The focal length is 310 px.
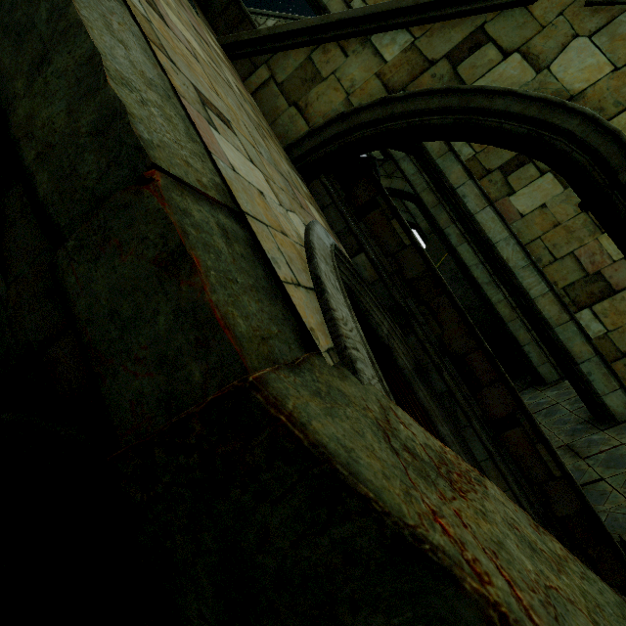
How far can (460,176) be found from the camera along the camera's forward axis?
326 inches

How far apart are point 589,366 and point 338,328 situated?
866 centimetres

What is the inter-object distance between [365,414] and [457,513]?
0.40m

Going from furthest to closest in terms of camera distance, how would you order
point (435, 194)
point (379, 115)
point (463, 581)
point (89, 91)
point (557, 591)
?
point (435, 194)
point (379, 115)
point (89, 91)
point (557, 591)
point (463, 581)

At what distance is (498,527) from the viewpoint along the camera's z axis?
1.03 metres

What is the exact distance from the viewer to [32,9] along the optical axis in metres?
1.32

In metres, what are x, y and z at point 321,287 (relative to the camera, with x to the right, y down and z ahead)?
(0.05, -0.15, 1.87)

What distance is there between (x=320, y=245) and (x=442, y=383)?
317 cm

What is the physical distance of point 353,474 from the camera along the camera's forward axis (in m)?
0.78

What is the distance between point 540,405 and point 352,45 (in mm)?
10942

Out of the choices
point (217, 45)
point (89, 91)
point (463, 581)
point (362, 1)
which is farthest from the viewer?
point (362, 1)

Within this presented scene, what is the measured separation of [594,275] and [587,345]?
5.50 ft

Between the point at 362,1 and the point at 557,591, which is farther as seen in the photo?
the point at 362,1

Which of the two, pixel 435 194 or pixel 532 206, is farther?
pixel 435 194

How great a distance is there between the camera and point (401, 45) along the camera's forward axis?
4.77 m

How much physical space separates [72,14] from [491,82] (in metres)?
5.08

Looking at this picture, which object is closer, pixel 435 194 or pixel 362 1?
pixel 362 1

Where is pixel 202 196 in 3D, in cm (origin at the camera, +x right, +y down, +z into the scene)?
(-48, -51, 135)

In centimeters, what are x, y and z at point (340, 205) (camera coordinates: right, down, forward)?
(45, -174, 508)

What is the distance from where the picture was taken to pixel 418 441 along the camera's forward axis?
4.23ft

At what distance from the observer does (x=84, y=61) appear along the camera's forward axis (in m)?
1.24

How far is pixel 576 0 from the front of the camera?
4070mm

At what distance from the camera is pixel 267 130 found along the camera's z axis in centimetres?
470
